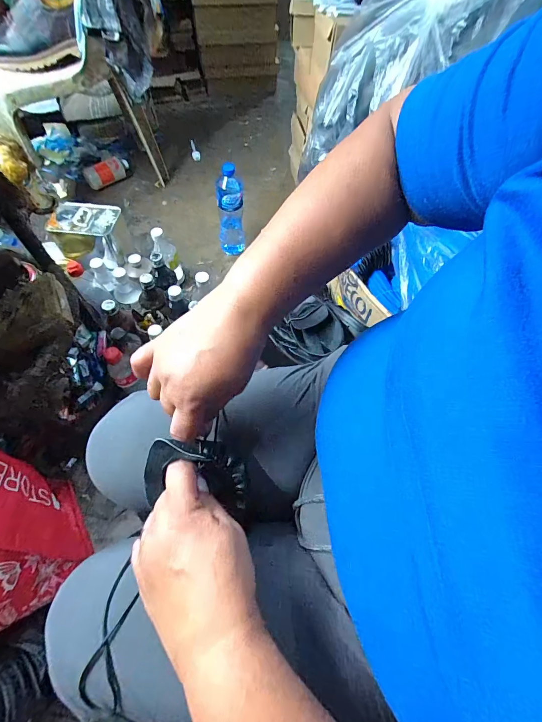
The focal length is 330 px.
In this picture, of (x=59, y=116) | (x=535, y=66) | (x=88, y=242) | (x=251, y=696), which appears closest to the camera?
(x=535, y=66)

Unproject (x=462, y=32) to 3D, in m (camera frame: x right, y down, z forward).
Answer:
(0.292, -0.506, 0.493)

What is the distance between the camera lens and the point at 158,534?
235 mm

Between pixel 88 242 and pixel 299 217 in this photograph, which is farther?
pixel 88 242

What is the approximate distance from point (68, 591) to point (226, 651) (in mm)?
212

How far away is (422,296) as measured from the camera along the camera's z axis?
0.760ft

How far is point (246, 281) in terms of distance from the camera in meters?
0.278

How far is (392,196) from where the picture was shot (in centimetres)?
25.3

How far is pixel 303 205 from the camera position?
0.862 feet

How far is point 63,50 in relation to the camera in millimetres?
812

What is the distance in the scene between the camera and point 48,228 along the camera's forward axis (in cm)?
74.5

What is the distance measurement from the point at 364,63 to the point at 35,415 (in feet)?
2.999

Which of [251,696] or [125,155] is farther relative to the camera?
[125,155]

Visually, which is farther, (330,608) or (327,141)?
(327,141)

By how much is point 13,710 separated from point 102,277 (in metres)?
0.744

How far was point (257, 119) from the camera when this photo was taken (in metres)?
1.444

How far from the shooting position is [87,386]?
2.421 feet

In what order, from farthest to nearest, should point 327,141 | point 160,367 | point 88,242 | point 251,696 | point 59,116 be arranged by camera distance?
point 59,116 → point 88,242 → point 327,141 → point 160,367 → point 251,696

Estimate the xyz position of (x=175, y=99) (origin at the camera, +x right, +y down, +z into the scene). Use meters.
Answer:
(-0.422, -1.154, 1.387)

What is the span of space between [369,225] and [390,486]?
193 millimetres

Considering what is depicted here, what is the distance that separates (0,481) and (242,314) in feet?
1.639

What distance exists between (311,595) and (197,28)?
1891mm

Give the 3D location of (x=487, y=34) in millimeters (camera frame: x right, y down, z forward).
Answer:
(335, -508, 501)
